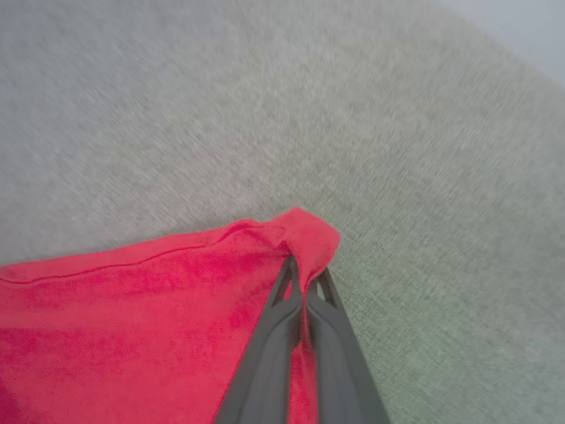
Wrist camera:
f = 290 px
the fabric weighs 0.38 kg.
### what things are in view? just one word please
cloth

### Check whether the distance from the camera to point (472, 370) exceeds 29 centimetres. Return a boolean.
False

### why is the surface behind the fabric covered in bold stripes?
it isn't striped, it's a plain greyish-green surface.

### Which sits in front relative to the camera, point (469, 288) or point (262, 101)? Tell me briefly.
Point (469, 288) is in front.

### distance camera point (468, 291)
Tell me briefly.
Estimated at 13 centimetres.

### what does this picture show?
a dark gripper is pinching the edge of a bright pinkish-red piece of fabric over a plain greyish-green surface.

### Could you estimate how far point (257, 147) is from the camera? Tell me briefly.
15 centimetres.

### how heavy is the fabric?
it weighs 0.38 kg.

